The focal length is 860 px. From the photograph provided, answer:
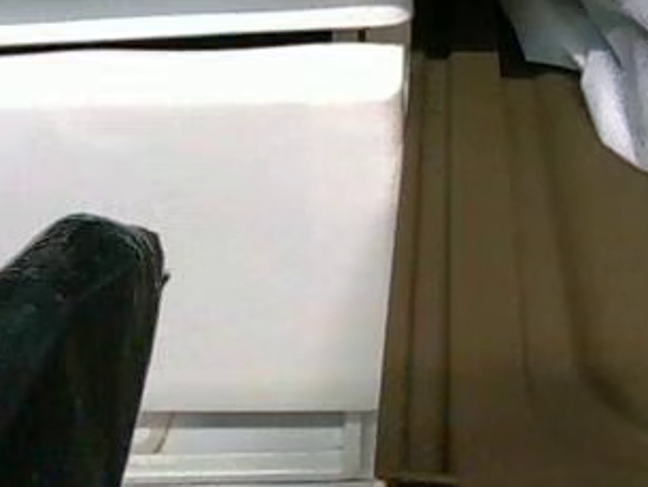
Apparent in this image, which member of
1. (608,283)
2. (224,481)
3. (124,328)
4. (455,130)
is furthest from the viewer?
(224,481)

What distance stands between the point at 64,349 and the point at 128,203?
0.648 ft

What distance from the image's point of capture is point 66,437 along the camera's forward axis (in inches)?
2.91

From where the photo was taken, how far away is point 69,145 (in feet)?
0.830

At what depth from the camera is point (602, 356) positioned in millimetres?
197

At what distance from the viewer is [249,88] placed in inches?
9.41

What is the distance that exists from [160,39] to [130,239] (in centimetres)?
17.6

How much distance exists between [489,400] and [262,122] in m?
0.106

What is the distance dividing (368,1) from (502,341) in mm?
111

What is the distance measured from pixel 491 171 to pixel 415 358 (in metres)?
0.077

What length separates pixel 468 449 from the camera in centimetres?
16.4

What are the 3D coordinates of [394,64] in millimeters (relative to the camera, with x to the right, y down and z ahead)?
(20, -51, 243)

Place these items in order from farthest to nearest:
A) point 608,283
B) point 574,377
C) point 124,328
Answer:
point 608,283 → point 574,377 → point 124,328

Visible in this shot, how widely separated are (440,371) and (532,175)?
0.095 metres

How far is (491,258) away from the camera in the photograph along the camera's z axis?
21.1 cm

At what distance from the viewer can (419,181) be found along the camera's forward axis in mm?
229

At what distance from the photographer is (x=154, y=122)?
244 millimetres

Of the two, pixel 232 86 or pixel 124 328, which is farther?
pixel 232 86

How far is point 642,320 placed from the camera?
20.8 cm

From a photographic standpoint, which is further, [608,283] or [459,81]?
[459,81]

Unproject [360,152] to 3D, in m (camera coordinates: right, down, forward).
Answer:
(0.011, -0.026, 0.244)

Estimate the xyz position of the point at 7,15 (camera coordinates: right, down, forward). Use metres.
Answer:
(-0.091, -0.066, 0.250)

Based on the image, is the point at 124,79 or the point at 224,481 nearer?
the point at 124,79
